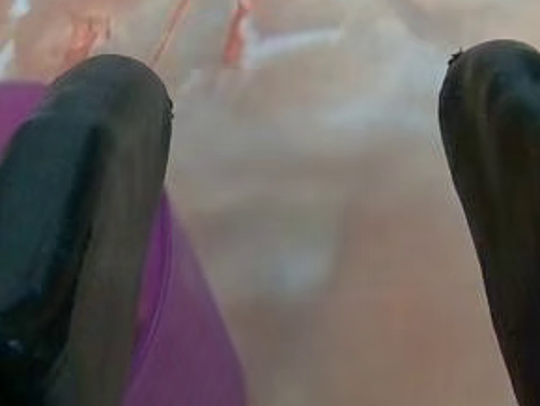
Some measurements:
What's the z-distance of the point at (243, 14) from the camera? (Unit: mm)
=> 238 mm
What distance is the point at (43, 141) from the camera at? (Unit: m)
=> 0.070 m
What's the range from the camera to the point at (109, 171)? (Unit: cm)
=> 7.0 cm
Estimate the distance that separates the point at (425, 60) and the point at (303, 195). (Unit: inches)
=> 2.1 in
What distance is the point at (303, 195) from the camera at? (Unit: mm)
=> 197 mm
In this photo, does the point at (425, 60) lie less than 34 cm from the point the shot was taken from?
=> yes
